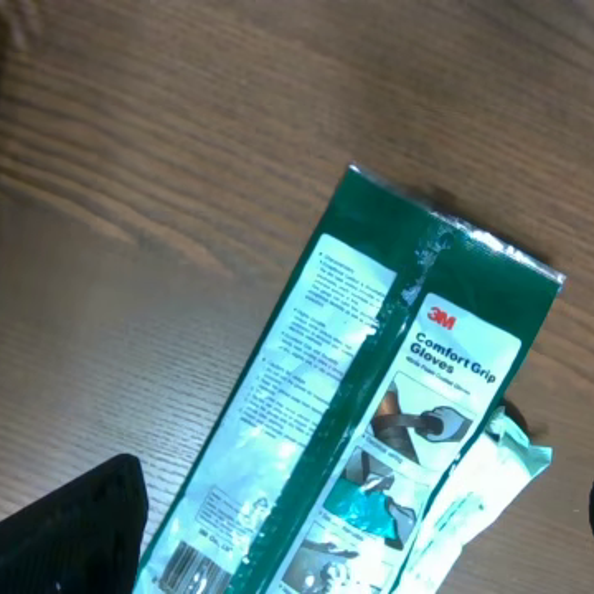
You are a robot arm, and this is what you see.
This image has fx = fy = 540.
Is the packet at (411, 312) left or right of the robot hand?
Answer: right
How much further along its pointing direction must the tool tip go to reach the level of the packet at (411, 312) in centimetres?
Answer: 19.4 cm
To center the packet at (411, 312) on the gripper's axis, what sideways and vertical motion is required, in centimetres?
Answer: right 2.6 cm / down 6.7 cm
